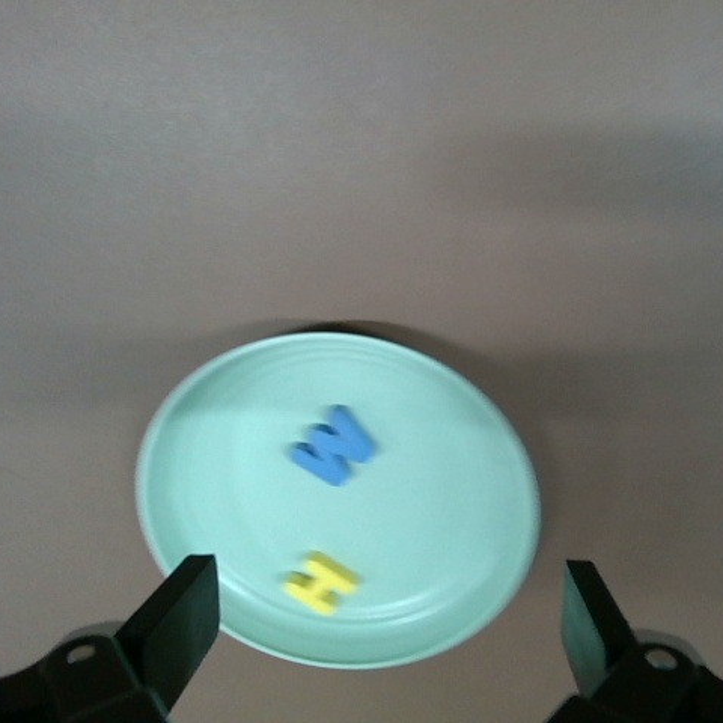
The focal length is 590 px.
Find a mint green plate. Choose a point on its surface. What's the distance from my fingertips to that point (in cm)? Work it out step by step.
Where the fingertips would meet: at (391, 588), depth ≈ 16.4 cm
Mint green plate: at (431, 520), depth ≈ 31.9 cm
Ahead = object depth − fingertip depth = 31.9 − 16.4 = 15.5 cm
Right of the fingertips ≈ 1.2 cm
Down from the fingertips ≈ 2.1 cm
Total distance = √(ahead² + right² + down²) = √(15.5² + 1.2² + 2.1²) = 15.7 cm
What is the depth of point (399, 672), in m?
0.368
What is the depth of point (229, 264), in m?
0.275
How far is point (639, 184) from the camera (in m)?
0.258
